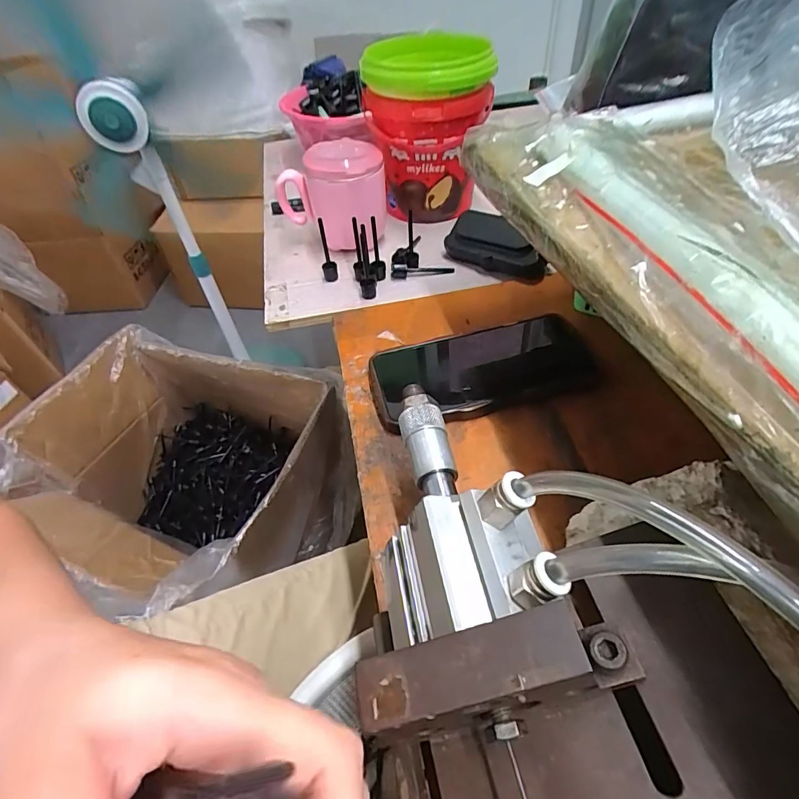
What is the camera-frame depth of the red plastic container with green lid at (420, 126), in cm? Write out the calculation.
Edges: (428, 31), (428, 223)
Physical span parallel to the image plane ~ 21.4 cm
Apparent span = 223 - 31 = 192 px
Focal length ~ 450 px
Distance = focal length * physical span / apparent span = 450 * 21.4 / 192 = 50.2 cm
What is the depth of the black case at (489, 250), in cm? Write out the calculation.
Edges: (446, 236), (545, 272)
Physical span parallel to the image plane ~ 10.3 cm
Apparent span = sqrt((545 - 446)**2 + (272 - 236)**2) = 105 px
Distance = focal length * physical span / apparent span = 450 * 10.3 / 105 = 44.1 cm
